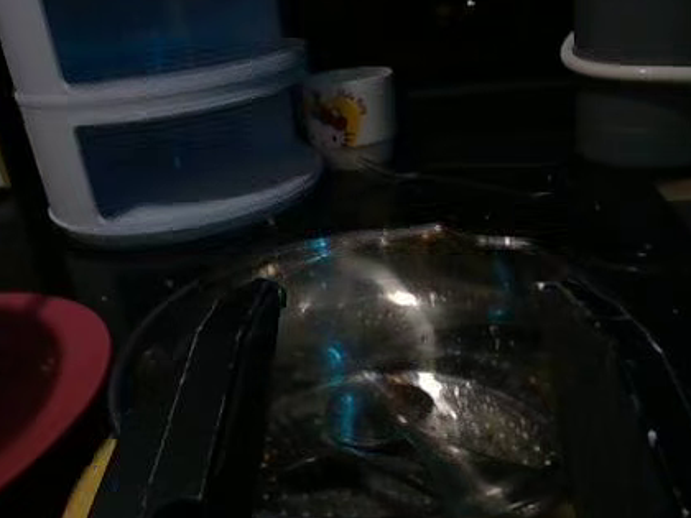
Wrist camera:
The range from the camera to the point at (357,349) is 274 millimeters.
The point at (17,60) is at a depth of 471 millimeters.
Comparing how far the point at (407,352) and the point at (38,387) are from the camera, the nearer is the point at (407,352).
